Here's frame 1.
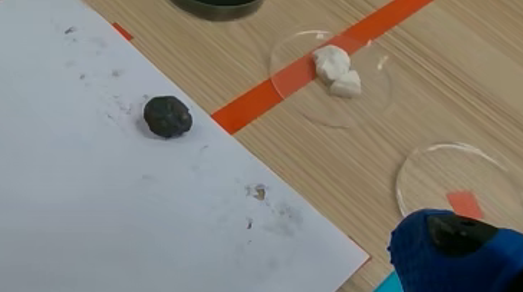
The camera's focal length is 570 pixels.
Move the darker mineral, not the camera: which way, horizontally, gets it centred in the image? right
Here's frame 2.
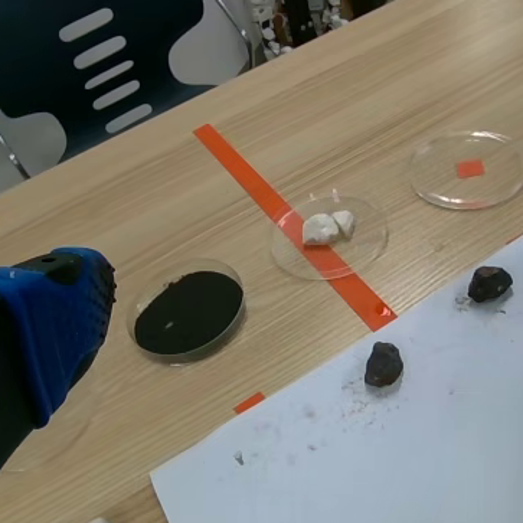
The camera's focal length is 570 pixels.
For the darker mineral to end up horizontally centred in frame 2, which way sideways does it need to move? left
